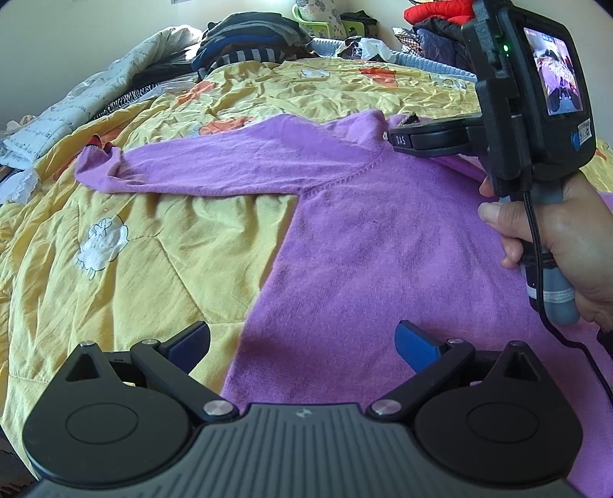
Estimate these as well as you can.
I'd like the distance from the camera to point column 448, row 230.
21.0cm
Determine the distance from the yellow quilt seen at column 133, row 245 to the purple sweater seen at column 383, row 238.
20.1cm
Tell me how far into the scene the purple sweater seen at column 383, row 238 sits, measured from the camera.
20.4cm
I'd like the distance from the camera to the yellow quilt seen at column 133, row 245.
21.1cm
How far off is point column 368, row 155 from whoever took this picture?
27.4cm
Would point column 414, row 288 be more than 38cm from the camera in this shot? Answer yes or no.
no
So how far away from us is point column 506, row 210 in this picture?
13.8cm
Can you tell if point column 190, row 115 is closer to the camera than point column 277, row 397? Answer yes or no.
no
